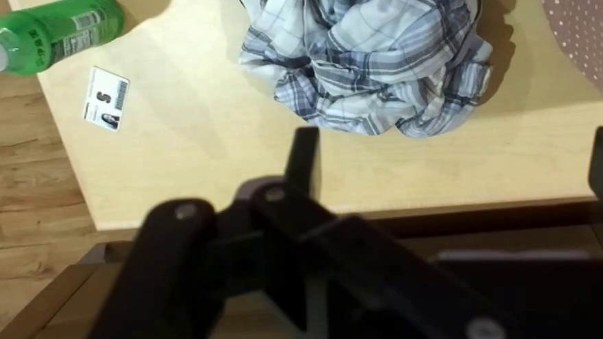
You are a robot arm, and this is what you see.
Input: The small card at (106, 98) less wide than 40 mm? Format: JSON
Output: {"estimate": false}
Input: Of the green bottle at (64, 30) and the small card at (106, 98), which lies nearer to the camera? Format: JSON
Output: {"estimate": "green bottle"}
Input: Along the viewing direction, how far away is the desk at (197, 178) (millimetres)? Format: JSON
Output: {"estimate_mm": 726}
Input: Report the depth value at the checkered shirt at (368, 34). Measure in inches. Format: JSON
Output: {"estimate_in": 19.6}
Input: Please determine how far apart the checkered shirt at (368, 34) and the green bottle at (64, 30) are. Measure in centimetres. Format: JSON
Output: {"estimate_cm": 33.2}
